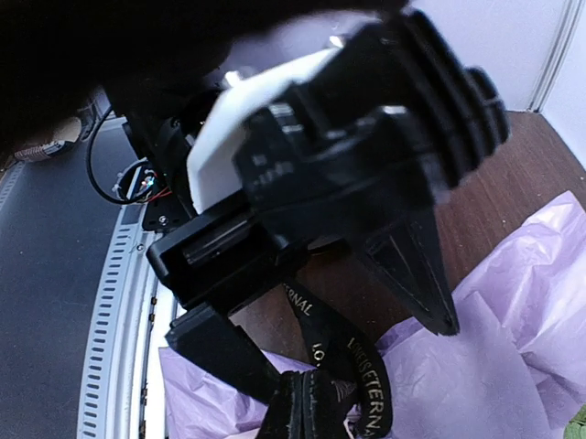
which one is more distant the spot at <26, 214> or the spot at <372, 422>
Answer:
The spot at <26, 214>
please estimate depth for the spot at <247, 258>
Answer:
116 millimeters
The spot at <170, 246> and the ribbon @ <362, 385>: which is further from the camera?
Answer:
The ribbon @ <362, 385>
Given the spot at <429, 412> and the spot at <275, 327>, return the one farther from the camera.
Answer:
The spot at <275, 327>
Report the point-to-point distance between the ribbon @ <362, 385> and the spot at <372, 422>.
Answer:
26 millimeters
Find the distance between the spot at <247, 258> and the spot at <275, 327>.
Answer:
211 millimeters
